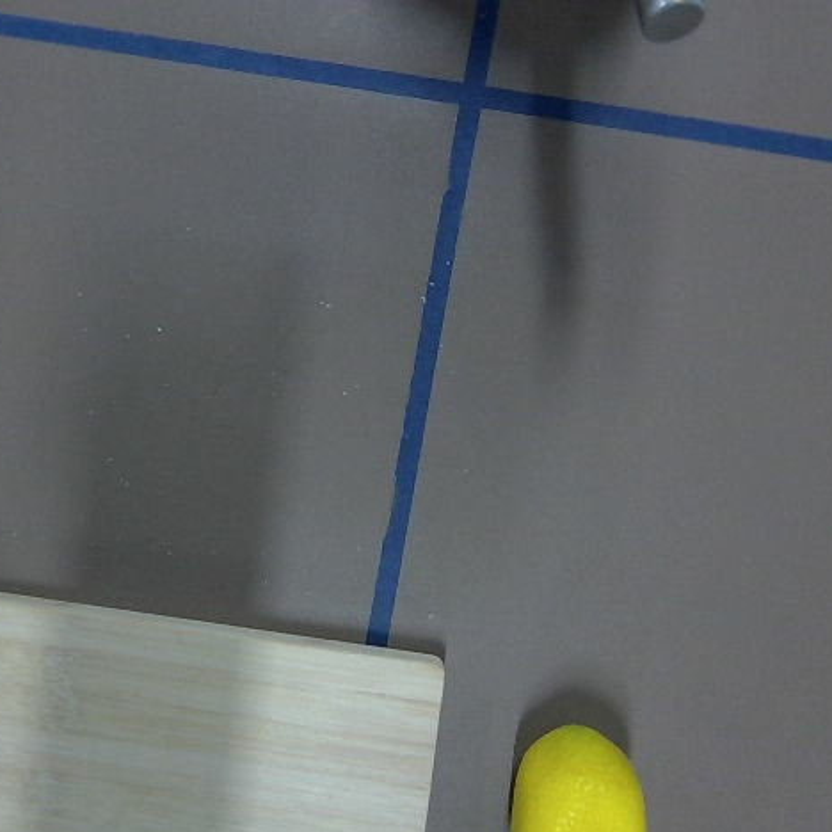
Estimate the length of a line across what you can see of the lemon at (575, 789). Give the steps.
Real size ≈ 5.1 cm
Endpoints: (514, 789), (640, 789)
Size in the image = 640 − 514 = 126 px
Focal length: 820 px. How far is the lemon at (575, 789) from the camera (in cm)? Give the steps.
Distance = focal length × real size ÷ size in the image = 820 × 5.1 ÷ 126 = 33.2 cm
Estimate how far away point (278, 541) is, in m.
0.378
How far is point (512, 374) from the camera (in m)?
0.374
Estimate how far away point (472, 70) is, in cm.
37.4
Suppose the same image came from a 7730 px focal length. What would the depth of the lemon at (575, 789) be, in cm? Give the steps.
Distance = focal length × real size ÷ size in the image = 7730 × 5.1 ÷ 126 = 312.9 cm
